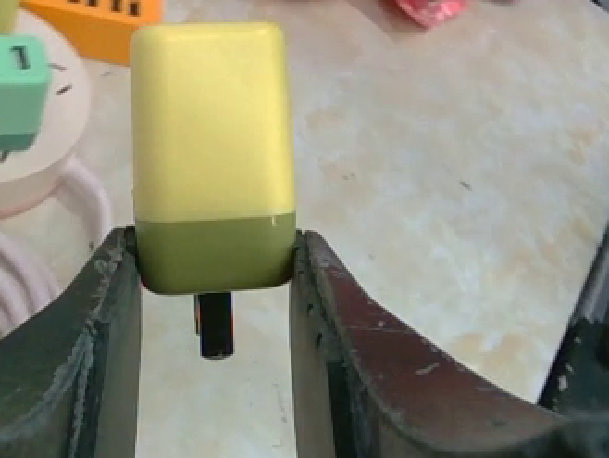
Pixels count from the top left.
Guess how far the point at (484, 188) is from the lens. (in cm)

48.6 cm.

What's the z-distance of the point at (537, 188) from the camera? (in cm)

50.8 cm.

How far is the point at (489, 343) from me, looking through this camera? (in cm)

42.4 cm.

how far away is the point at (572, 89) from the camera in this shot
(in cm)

58.2 cm.

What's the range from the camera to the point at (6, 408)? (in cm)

7.2 cm.

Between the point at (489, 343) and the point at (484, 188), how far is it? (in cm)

10.3 cm.

